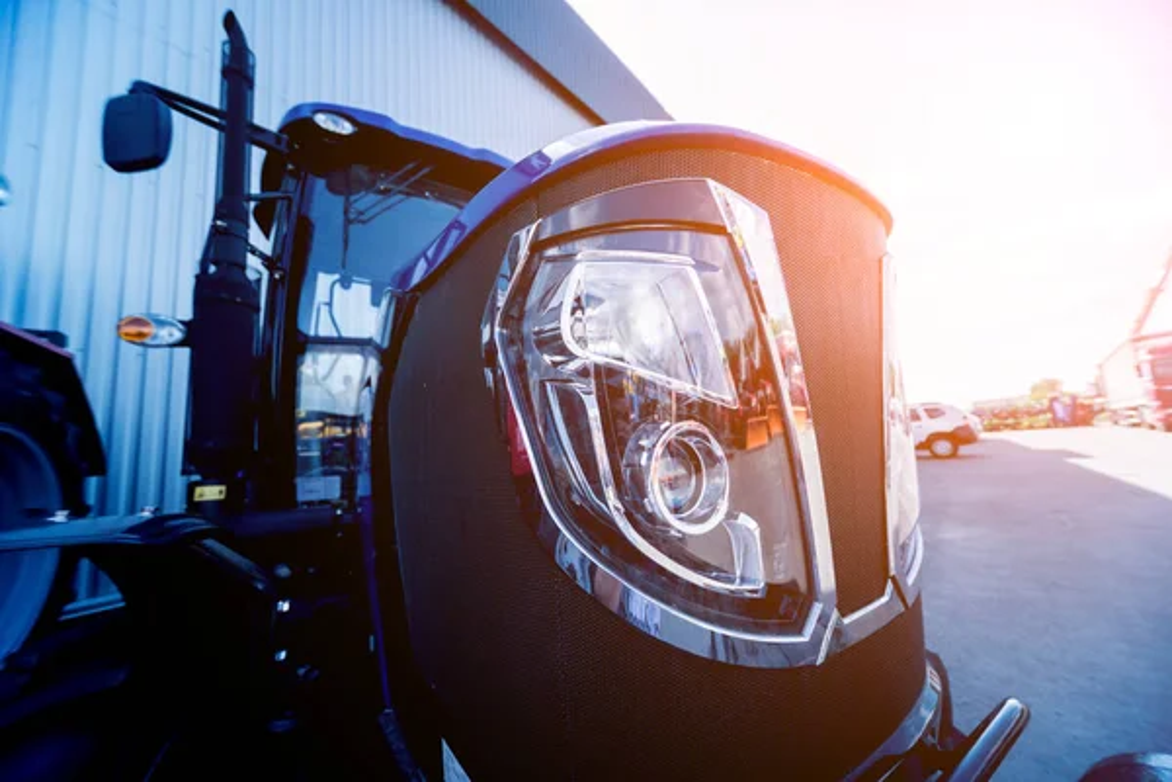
- the windshield seen at (x=366, y=241) camera depth: 2.3 m.
